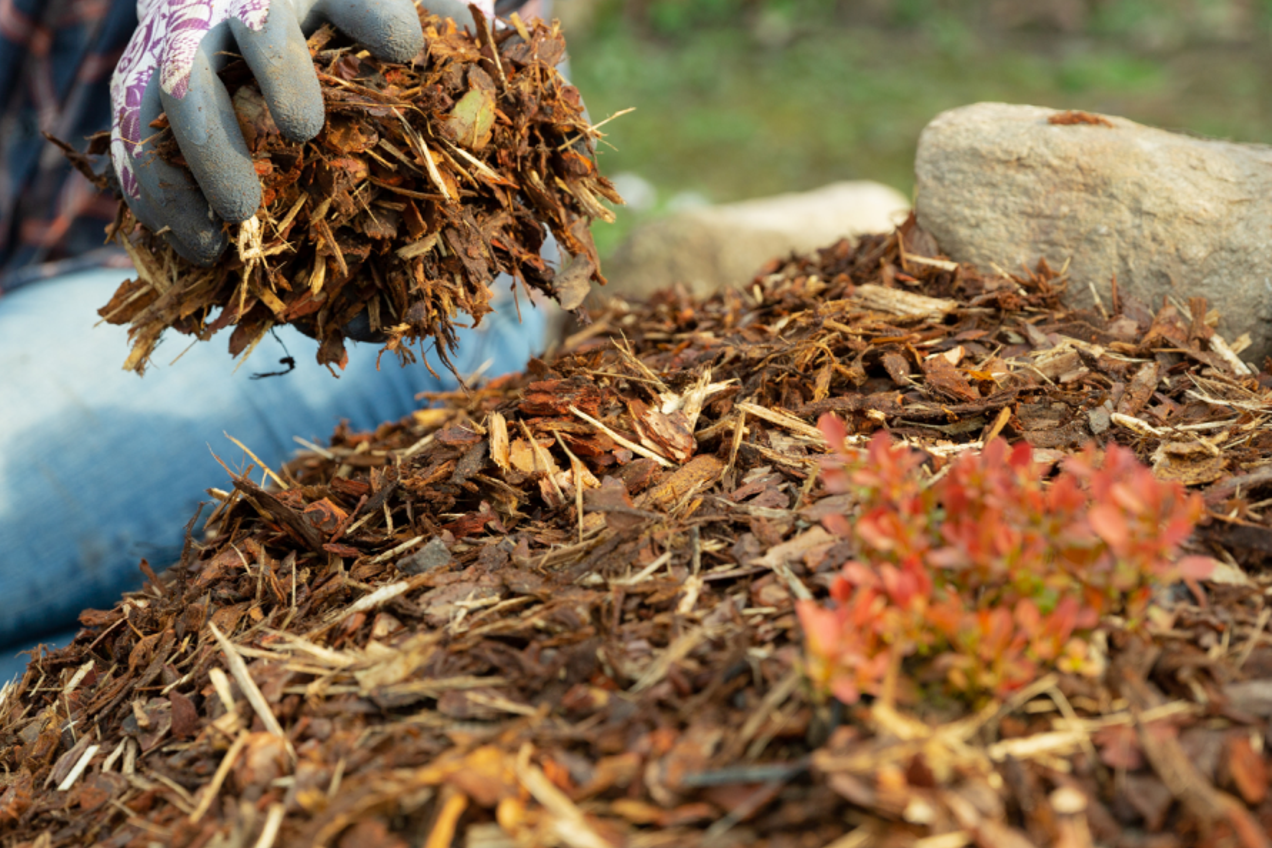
dist the pair of gardening gloves near (269, 30) to the mulch pile near (391, 200)? [cm]
Around 10.1 cm.
Along its longest axis, how long is the mulch pile near (391, 200)? [cm]
Around 26.7 cm.
